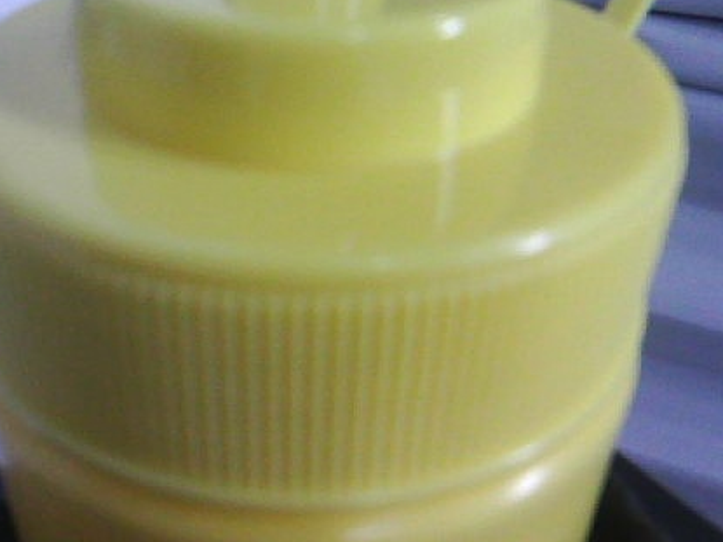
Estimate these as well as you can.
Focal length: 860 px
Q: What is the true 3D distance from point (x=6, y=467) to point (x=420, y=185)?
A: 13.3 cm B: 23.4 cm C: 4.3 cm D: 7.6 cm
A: C
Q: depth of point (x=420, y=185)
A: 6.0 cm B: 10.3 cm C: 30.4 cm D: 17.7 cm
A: A
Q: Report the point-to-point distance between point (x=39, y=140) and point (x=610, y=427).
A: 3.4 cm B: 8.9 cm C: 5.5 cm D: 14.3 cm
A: C
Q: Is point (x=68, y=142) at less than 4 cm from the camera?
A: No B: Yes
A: A
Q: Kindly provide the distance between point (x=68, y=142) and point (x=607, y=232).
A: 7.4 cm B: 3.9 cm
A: B
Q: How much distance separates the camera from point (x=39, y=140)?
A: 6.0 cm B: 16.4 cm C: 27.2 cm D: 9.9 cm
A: A
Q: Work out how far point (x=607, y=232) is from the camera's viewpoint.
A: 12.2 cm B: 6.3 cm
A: B
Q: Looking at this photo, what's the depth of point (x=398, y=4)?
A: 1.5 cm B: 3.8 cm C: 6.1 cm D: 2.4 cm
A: C
